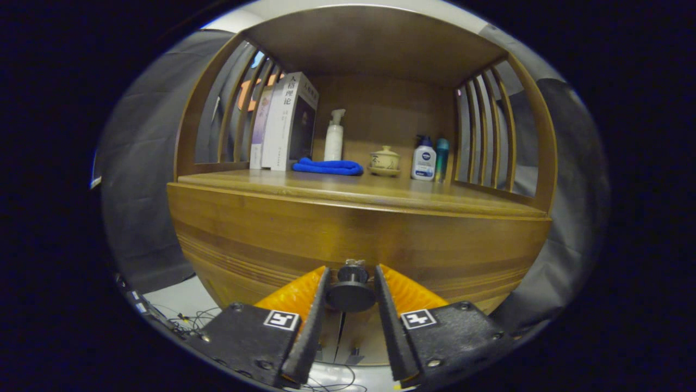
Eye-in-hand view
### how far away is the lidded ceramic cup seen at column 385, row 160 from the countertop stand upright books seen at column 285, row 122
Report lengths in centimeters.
24.3 cm

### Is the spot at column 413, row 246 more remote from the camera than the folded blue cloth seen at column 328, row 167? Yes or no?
no

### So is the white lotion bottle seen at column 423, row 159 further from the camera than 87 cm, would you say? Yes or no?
no

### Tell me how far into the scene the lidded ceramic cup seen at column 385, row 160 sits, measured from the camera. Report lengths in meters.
0.395 m

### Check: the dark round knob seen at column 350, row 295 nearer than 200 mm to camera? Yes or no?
yes

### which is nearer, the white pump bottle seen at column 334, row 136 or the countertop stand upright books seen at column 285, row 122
the countertop stand upright books

